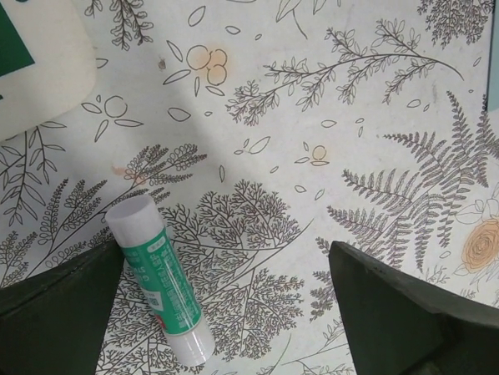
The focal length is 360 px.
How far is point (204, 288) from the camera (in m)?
0.175
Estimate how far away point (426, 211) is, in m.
0.213
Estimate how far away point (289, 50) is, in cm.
15.0
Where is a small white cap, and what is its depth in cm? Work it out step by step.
Pixel: (193, 346)
Opposite edges: (174, 353), (211, 335)
Size in the image = √((211 − 174)² + (353 − 335)²) = 41 px
Physical size ≈ 1.9 cm
Depth = focal length × physical size ÷ size in the image = 360 × 1.9 ÷ 41 = 16.7 cm
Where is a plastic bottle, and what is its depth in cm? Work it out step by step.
Pixel: (133, 217)
Opposite edges: (142, 292), (183, 271)
Size in the image = √((183 − 142)² + (292 − 271)²) = 46 px
Physical size ≈ 1.8 cm
Depth = focal length × physical size ÷ size in the image = 360 × 1.8 ÷ 46 = 14.1 cm
